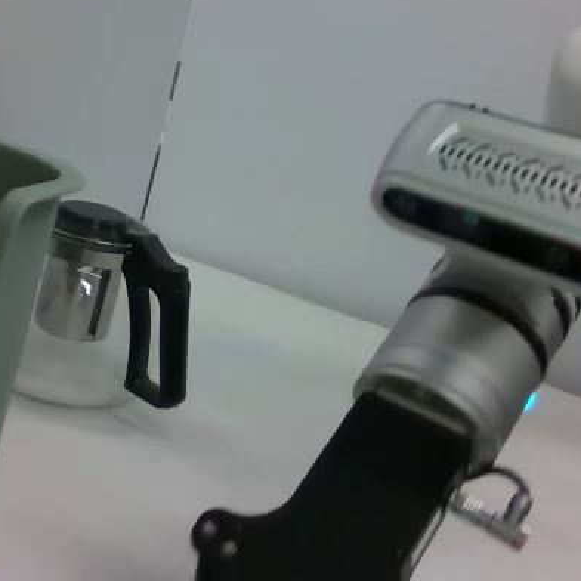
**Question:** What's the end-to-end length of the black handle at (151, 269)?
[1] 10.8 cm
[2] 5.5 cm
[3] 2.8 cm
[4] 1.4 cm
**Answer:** [1] 10.8 cm

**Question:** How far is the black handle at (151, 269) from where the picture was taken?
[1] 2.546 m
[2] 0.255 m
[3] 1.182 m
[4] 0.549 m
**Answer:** [4] 0.549 m

